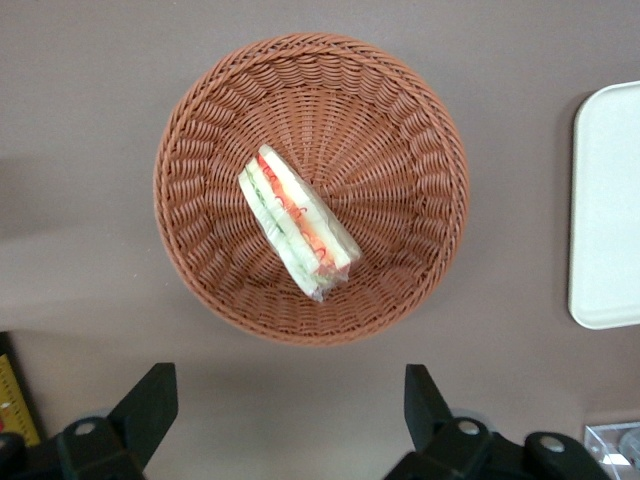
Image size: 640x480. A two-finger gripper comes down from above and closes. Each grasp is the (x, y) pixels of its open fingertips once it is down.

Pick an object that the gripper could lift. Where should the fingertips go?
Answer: [[275, 265], [334, 210]]

